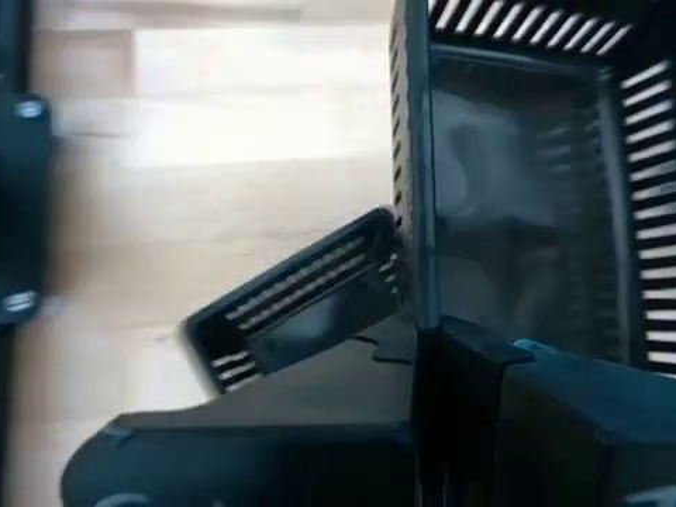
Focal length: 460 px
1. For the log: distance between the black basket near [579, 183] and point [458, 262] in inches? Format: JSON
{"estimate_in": 2}
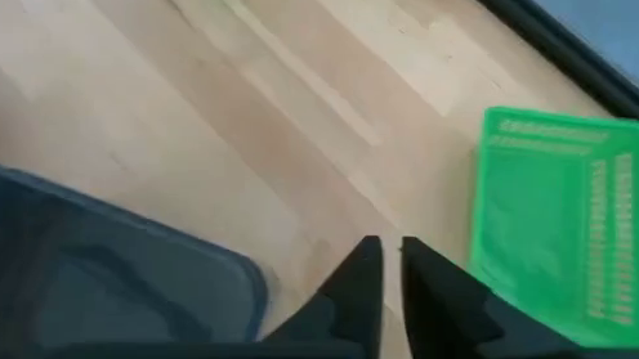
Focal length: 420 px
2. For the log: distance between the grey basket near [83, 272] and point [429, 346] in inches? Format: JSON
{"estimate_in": 12}
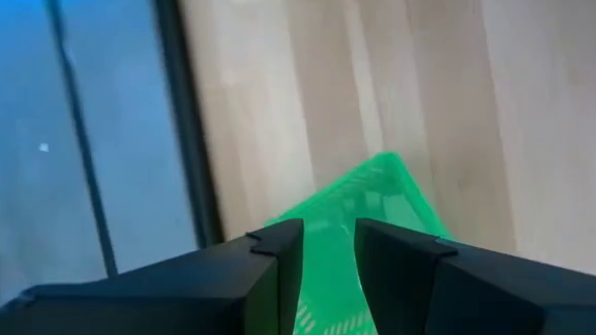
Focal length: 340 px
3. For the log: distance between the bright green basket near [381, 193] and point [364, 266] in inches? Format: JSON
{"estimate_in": 6}
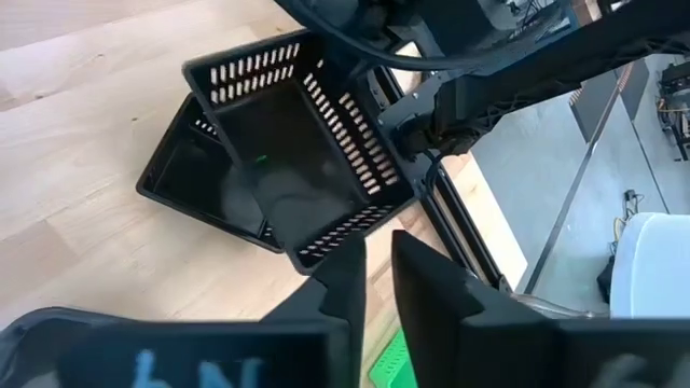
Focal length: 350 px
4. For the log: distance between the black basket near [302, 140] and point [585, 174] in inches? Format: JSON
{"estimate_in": 150}
